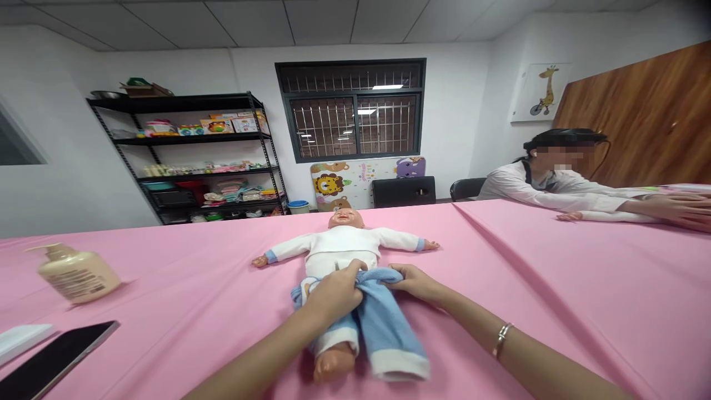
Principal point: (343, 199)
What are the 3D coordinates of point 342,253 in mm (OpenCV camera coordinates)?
(-3, 159, 394)

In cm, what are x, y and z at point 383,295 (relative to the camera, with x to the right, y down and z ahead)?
(5.9, 19.2, 26.6)

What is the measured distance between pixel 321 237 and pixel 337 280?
0.709 feet

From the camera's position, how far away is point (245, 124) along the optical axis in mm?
1802

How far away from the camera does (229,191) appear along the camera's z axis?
2316 millimetres

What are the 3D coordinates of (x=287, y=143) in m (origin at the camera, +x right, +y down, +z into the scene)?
(-0.680, -0.900, 2.152)

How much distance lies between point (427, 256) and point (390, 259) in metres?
0.099

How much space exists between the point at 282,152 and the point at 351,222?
2001 millimetres

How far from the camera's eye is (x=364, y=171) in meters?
2.366

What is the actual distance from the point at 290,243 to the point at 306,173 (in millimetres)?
1908

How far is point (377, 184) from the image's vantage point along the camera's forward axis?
2418 millimetres

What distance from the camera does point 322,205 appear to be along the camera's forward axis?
7.939 feet

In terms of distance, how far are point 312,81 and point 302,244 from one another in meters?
2.573

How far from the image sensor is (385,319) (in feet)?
0.780

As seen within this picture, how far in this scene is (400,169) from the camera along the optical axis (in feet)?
8.048

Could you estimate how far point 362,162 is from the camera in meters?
2.288

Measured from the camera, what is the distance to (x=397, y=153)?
8.401 ft

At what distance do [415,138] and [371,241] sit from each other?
246.0cm
